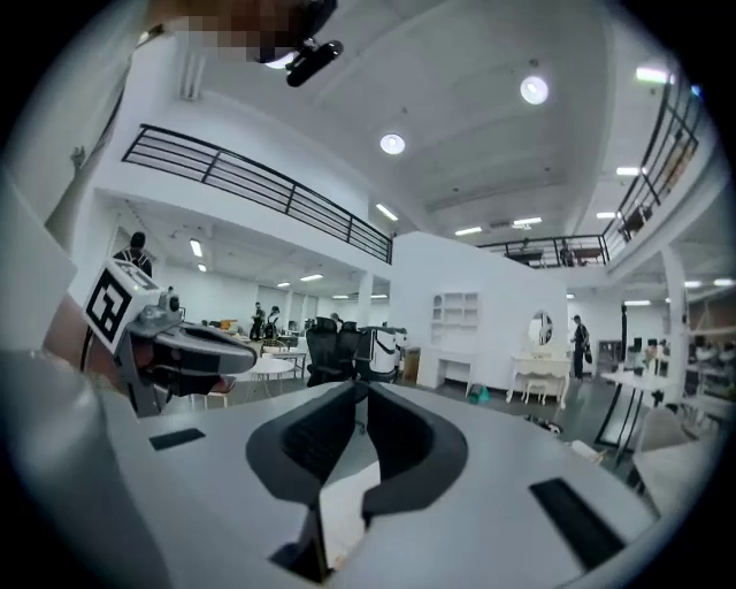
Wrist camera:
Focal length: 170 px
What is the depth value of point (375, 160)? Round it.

Around 4.3 metres

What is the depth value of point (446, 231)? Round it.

Around 7.3 metres

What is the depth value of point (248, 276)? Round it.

Around 6.0 metres

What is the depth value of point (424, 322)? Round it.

Around 3.7 metres

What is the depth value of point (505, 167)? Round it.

Around 3.6 metres

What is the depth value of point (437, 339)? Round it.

Around 3.4 metres

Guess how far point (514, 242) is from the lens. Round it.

Around 3.8 metres

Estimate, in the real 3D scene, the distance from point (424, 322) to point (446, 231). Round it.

Around 5.6 metres

